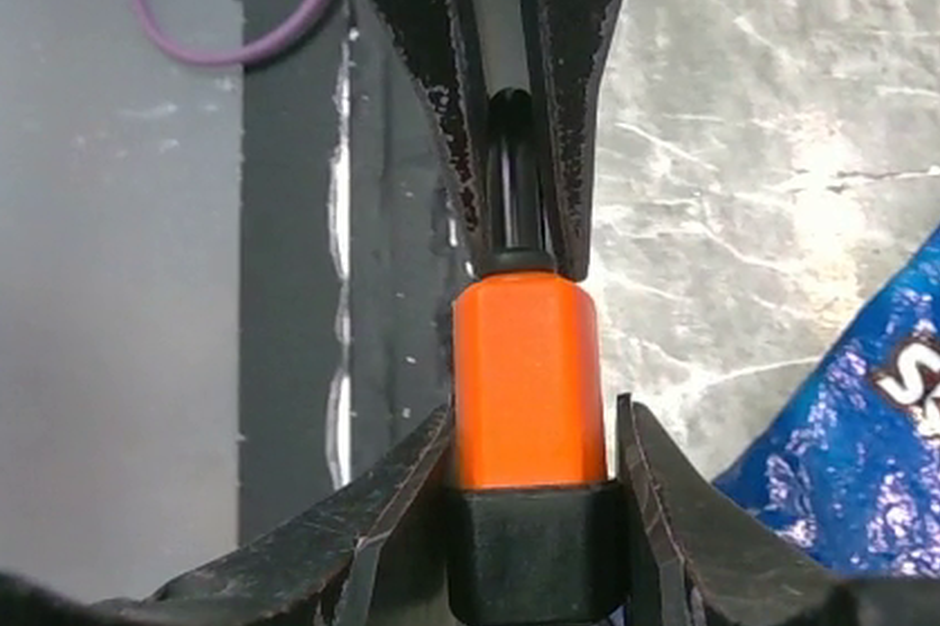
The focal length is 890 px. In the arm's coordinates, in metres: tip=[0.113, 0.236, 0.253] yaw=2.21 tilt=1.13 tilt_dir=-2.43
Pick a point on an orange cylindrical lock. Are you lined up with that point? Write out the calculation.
Orange cylindrical lock: pixel (526, 328)
Going straight down, the gripper lands at: (539, 423)
Gap right in the picture ≈ 0.006 m
Gap up in the picture ≈ 0.007 m
Picture right, in the arm's axes = (cos(yaw), sin(yaw)) = (cos(2.21), sin(2.21)) = (-0.597, 0.803)
Picture up, in the arm's axes = (-sin(yaw), cos(yaw)) = (-0.803, -0.597)
Move = gap right × picture right + gap up × picture up = 0.006 × (-0.597, 0.803) + 0.007 × (-0.803, -0.597) = (-0.009, 0.001) m
New position = tip + move = (0.113, 0.236) + (-0.009, 0.001) = (0.104, 0.237) m
Distance to move = √((-0.009)² + 0.001²) = 0.009 m
Lined up (within 0.02 m)? 0.009 < 0.02, so yes
